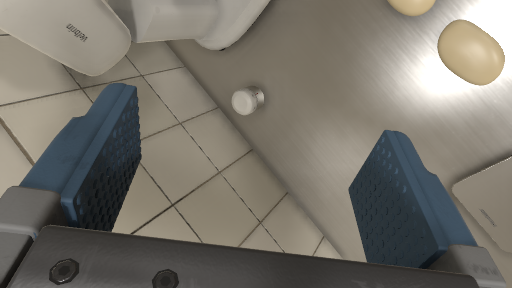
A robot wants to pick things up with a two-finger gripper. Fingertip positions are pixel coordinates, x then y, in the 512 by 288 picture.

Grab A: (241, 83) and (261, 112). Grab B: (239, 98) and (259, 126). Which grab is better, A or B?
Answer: A

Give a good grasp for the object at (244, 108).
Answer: [[241, 84], [255, 115]]

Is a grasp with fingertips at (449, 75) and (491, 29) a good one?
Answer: Yes

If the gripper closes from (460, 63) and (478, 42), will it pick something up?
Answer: No

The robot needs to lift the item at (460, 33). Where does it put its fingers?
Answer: [[446, 73], [495, 30]]

